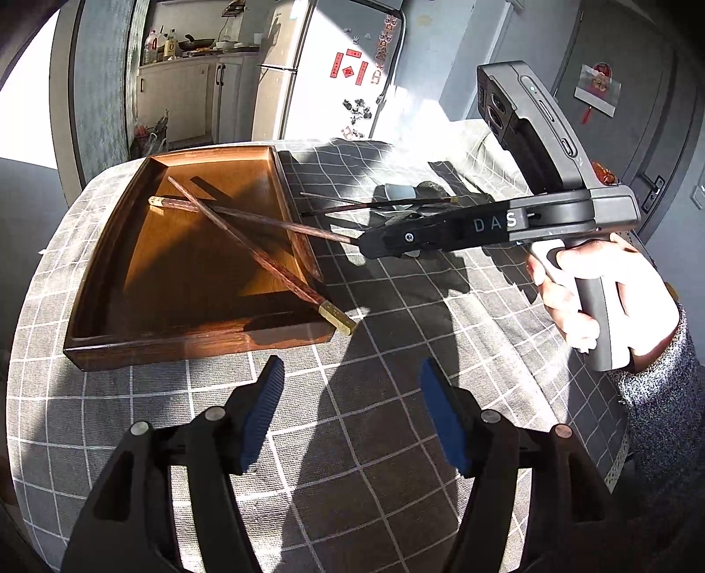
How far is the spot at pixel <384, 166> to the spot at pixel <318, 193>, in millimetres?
172 millimetres
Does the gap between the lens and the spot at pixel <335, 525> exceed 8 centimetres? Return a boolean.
True
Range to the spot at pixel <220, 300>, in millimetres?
164 millimetres
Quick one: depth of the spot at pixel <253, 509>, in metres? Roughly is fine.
0.10 metres
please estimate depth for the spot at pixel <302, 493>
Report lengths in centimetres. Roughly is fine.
11 centimetres
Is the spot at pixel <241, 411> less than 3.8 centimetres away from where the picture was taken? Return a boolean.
False
